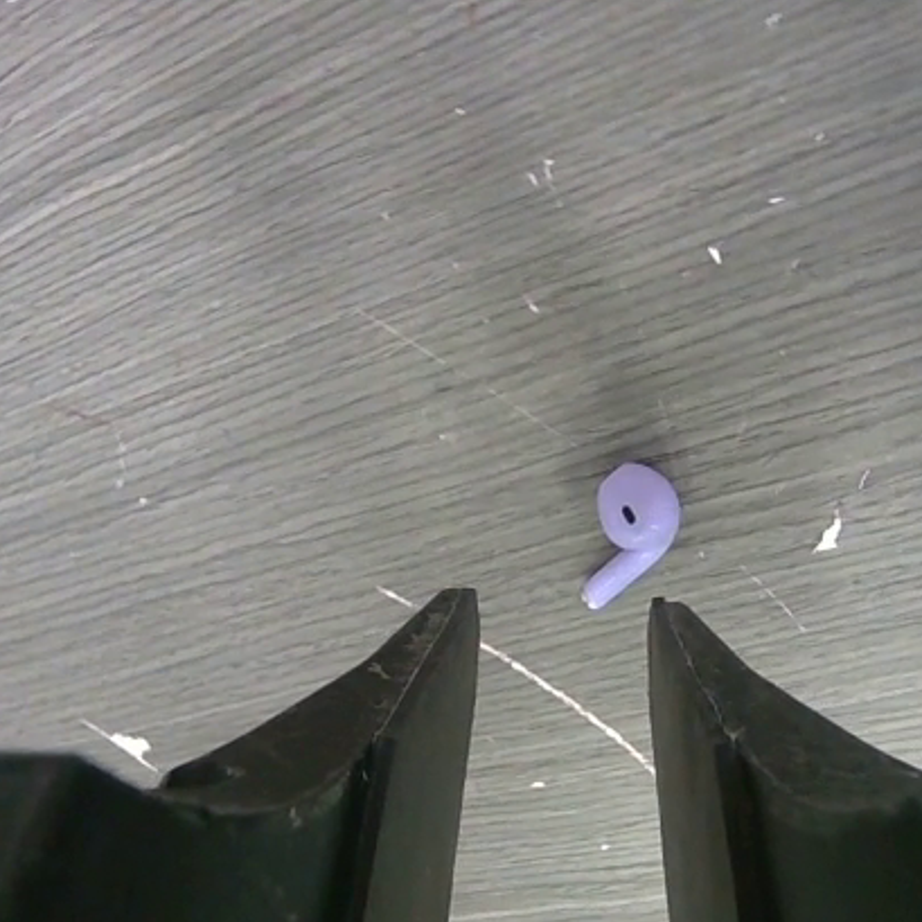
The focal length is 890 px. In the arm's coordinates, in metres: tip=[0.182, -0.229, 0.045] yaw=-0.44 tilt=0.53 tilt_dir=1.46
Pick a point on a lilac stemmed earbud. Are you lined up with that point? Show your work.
Lilac stemmed earbud: at (639, 506)
Spot straight below the gripper: (591, 532)
Offset right in the picture: about 0.011 m
Offset up in the picture: about 0.011 m
Picture right, in the arm's axes = (cos(yaw), sin(yaw)) = (cos(-0.44), sin(-0.44)) = (0.905, -0.426)
Picture up, in the arm's axes = (-sin(yaw), cos(yaw)) = (0.426, 0.905)
Move = offset right * picture right + offset up * picture up = 0.011 * (0.905, -0.426) + 0.011 * (0.426, 0.905) = (0.015, 0.005) m
Goal = tip + move = (0.182, -0.229) + (0.015, 0.005) = (0.197, -0.224) m
Length of the move = sqrt(0.015^2 + 0.005^2) = 0.016 m
Lined up (within 0.02 m)? 0.016 < 0.02, so yes
